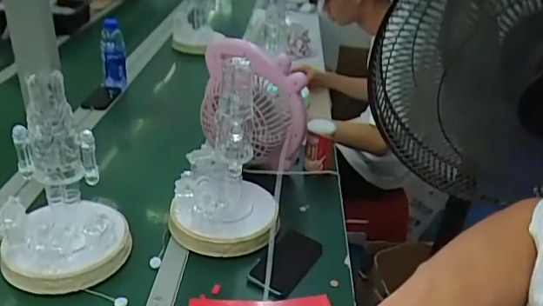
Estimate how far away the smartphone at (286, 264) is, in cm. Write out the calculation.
Edges: (306, 235), (262, 288)
Physical size across the line of sight ≈ 12.6 cm
Apparent size = sqrt((306 - 262)^2 + (288 - 235)^2) = 69 px
Focal length ≈ 490 px
Depth = focal length * physical size / apparent size = 490 * 12.6 / 69 = 89.5 cm
